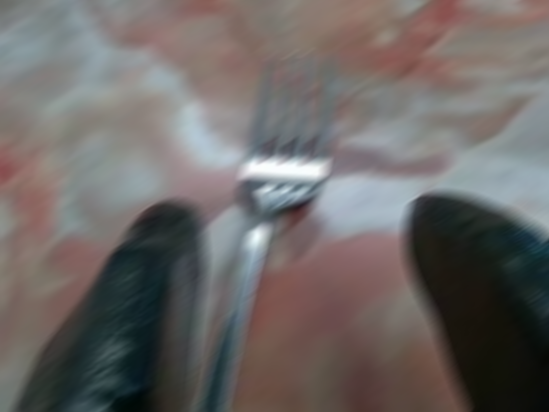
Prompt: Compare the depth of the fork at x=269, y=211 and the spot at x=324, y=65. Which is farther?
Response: The spot at x=324, y=65

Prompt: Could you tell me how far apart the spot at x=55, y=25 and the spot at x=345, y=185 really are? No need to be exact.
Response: Roughly 18 centimeters

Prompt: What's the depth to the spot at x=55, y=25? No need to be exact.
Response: Roughly 25 centimeters

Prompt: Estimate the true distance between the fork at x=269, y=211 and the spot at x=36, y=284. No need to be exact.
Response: Roughly 7 centimeters

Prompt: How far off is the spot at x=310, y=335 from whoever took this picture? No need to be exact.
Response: Roughly 12 centimeters

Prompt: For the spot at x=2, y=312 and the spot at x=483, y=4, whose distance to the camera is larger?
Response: The spot at x=483, y=4

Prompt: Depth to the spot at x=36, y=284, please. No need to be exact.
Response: Roughly 14 centimeters

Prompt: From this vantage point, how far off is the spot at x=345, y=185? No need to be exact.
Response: Roughly 15 centimeters

